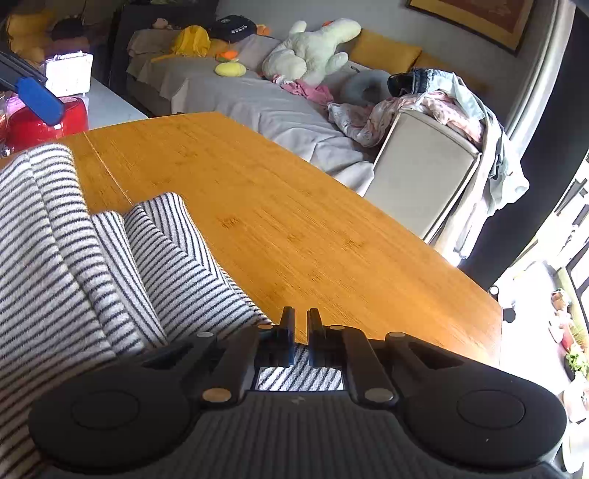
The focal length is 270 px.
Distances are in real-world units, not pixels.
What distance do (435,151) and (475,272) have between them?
74.5 centimetres

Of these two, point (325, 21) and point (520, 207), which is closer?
point (520, 207)

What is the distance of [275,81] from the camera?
126.9 centimetres

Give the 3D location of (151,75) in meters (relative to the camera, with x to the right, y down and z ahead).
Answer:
(-0.962, -1.150, 1.361)

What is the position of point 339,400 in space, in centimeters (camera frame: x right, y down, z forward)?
(0.9, 3.4, 5.5)

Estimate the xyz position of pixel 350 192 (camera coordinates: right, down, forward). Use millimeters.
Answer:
(74, -80, 376)

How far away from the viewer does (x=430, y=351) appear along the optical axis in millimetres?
75

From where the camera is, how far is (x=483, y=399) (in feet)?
0.155

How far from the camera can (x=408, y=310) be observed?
0.771 ft

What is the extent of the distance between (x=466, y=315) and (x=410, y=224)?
19.11 inches

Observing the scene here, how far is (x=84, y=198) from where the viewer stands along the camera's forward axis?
20.3 cm

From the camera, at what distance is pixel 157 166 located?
10.87 inches

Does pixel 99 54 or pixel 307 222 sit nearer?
pixel 307 222

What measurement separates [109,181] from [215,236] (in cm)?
13.9

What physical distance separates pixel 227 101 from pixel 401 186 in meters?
0.786

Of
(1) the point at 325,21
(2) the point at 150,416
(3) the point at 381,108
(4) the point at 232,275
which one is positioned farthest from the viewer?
(1) the point at 325,21

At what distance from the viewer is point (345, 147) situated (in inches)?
31.08

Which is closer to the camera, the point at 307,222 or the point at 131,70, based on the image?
the point at 307,222

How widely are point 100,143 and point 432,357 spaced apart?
1.333 feet

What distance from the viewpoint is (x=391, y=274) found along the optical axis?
26.6cm

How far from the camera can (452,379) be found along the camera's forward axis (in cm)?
5.7

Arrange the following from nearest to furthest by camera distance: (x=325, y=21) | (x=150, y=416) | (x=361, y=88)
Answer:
1. (x=150, y=416)
2. (x=361, y=88)
3. (x=325, y=21)

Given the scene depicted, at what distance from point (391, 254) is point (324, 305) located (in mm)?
126
